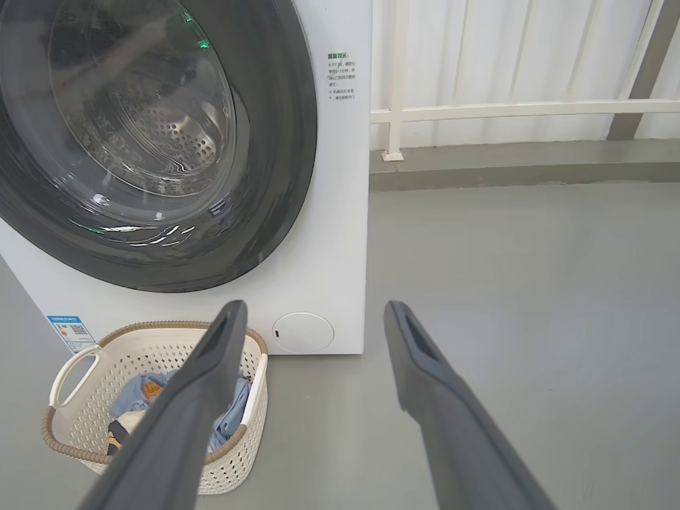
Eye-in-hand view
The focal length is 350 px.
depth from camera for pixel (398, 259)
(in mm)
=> 916 millimeters.
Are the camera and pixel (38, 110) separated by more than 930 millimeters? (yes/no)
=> No.
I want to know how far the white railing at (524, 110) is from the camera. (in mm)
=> 1216 millimeters.
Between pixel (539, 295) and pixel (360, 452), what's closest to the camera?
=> Pixel (360, 452).
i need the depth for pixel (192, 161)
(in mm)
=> 472 millimeters.
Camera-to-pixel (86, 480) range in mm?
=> 470 millimeters.
